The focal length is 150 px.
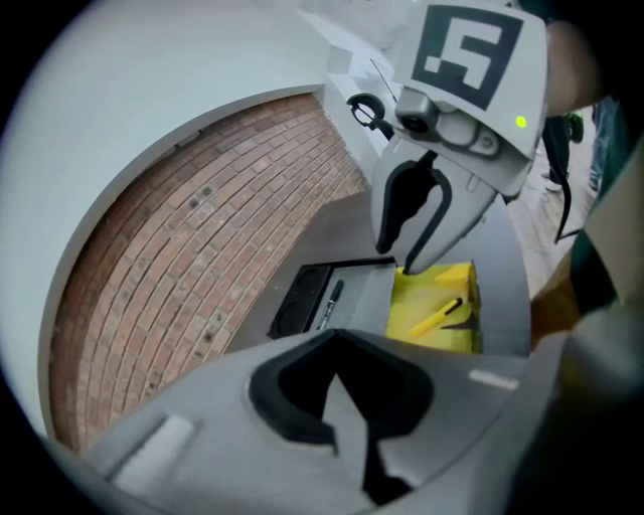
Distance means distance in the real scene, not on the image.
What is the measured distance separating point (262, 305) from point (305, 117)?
110.8 centimetres

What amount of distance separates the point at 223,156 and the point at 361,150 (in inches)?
37.92

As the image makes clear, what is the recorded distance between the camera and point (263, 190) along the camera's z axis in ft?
2.081

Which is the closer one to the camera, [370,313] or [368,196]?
[370,313]

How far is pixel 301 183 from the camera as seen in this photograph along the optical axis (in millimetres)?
774

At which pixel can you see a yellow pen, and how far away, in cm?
[435, 316], 20.4 cm

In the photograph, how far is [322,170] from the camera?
0.873 meters

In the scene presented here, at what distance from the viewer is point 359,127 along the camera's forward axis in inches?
34.64

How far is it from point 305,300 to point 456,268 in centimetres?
29.4

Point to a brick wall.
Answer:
[181, 271]

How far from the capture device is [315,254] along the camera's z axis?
1.860 ft

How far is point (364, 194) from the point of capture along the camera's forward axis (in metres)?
0.661

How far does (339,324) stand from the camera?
0.813 ft

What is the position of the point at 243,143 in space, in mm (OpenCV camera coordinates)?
(-379, -513, 545)

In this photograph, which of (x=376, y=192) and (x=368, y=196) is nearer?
(x=376, y=192)

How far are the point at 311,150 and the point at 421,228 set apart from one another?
80.5 cm

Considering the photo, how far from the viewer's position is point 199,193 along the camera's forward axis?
0.456 meters

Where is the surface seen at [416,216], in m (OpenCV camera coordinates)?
(0.255, -0.112, 0.389)

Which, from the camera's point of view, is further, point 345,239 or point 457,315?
point 345,239
